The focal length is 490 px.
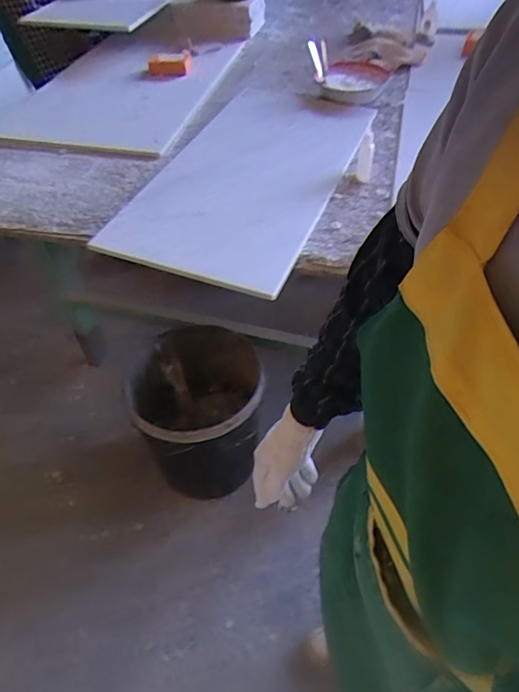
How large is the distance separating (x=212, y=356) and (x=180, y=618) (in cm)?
61.6

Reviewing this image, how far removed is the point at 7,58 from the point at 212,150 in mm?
1468

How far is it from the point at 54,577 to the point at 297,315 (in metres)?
0.872

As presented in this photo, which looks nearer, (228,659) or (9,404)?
(228,659)

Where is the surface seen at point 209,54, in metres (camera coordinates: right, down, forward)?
(-0.121, -0.706, 1.181)

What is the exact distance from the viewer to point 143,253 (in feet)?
2.332

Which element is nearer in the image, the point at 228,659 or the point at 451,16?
the point at 228,659

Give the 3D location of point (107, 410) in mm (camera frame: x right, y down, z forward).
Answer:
(-456, 194, 1459)

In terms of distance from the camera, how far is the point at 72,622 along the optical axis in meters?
1.108

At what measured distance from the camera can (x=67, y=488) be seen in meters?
1.332

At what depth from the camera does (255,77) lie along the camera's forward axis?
1.122 meters

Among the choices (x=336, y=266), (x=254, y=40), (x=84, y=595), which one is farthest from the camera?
(x=254, y=40)

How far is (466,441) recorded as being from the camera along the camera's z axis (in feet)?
0.787

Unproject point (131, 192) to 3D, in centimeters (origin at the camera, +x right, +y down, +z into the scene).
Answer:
(-22.1, -26.5, 84.1)

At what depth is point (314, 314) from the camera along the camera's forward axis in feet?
4.142

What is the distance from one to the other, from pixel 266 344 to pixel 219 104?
568mm

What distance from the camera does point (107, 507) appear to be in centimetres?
129.3

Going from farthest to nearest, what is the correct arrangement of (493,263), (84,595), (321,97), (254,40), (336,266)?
1. (254,40)
2. (84,595)
3. (321,97)
4. (336,266)
5. (493,263)

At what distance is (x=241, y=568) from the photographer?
1.191 m

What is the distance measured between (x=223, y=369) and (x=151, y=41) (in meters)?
0.836

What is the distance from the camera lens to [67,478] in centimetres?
134.8

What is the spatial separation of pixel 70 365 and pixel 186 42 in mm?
1018
